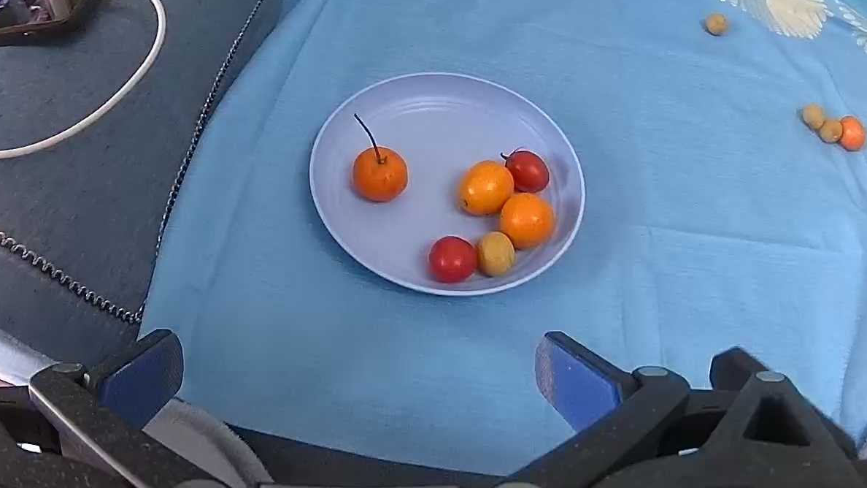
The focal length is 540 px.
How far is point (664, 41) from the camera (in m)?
0.485
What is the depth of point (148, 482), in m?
0.061
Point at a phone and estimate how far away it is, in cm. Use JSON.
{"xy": [10, 6], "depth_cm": 26.6}
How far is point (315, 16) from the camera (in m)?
0.473
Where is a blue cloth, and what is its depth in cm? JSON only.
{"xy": [634, 82], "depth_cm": 45.2}
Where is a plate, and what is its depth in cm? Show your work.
Location: (349, 126)
Endpoints: (309, 185), (585, 185)
Size in pixels = 585 - 309 = 276 px
True size ≈ 19.2 cm
Depth = focal length * true size / size in pixels = 540 * 19.2 / 276 = 37.6 cm
